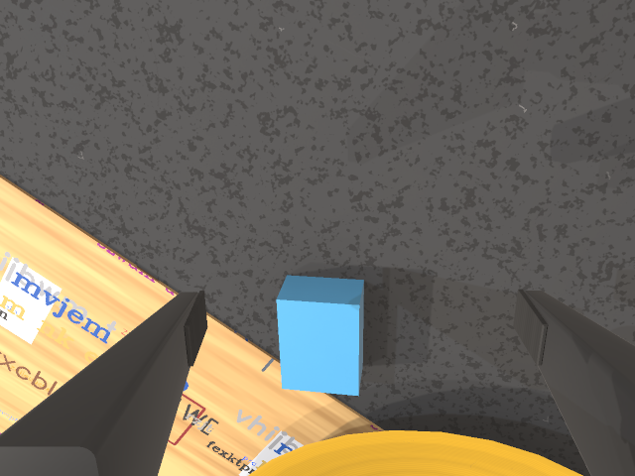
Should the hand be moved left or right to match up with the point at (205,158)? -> For the point at (205,158), it's left.
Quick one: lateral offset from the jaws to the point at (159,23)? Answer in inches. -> 2.8 inches left, more or less.
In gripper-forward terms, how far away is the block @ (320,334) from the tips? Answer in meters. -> I'd say 0.054 meters.
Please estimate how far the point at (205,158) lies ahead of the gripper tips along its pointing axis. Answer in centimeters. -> 7.6 centimeters or so.
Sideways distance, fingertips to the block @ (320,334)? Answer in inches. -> Should be 0.5 inches left.
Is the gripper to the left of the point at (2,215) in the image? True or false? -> false
